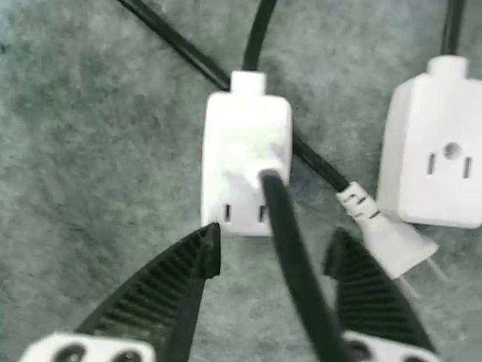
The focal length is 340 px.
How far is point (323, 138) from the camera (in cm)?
13.3
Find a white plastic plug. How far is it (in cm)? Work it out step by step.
Position in the image: (431, 170)
Edge pixels: (429, 63), (429, 223)
Size in the image = 223 - 63 = 160 px
True size: about 5.5 cm
Distance from the camera = focal length * true size / size in the image = 340 * 5.5 / 160 = 11.7 cm
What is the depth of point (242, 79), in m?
0.12
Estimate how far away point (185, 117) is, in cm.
13.3
